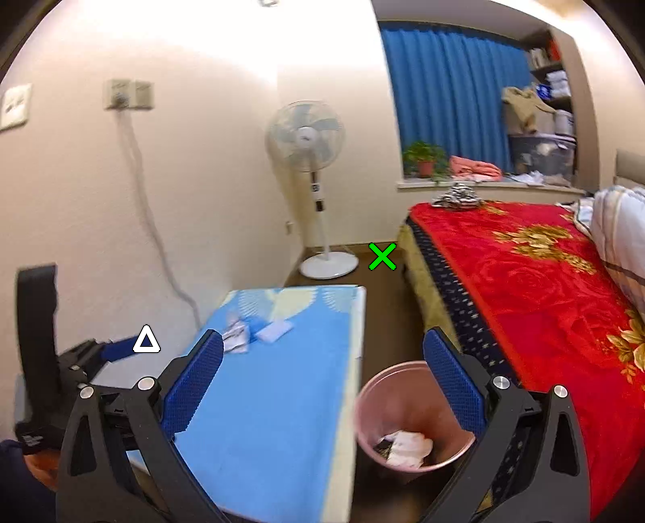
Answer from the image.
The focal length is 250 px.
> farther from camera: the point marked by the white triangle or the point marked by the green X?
point marked by the green X
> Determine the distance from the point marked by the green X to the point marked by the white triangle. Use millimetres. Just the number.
1701
